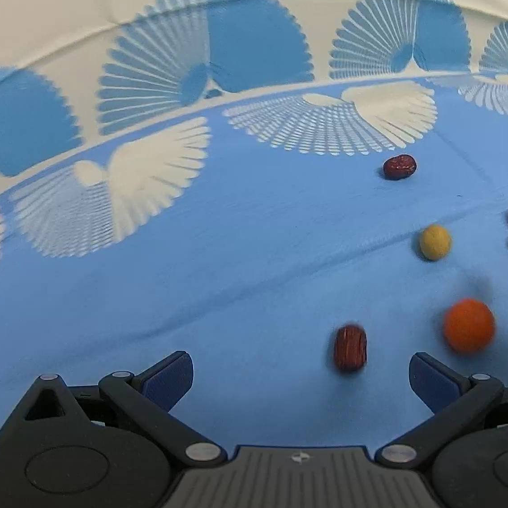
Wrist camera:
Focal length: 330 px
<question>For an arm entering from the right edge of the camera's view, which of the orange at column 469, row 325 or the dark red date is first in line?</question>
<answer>the orange</answer>
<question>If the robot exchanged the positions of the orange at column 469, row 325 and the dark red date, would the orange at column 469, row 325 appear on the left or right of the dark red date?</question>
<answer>left</answer>
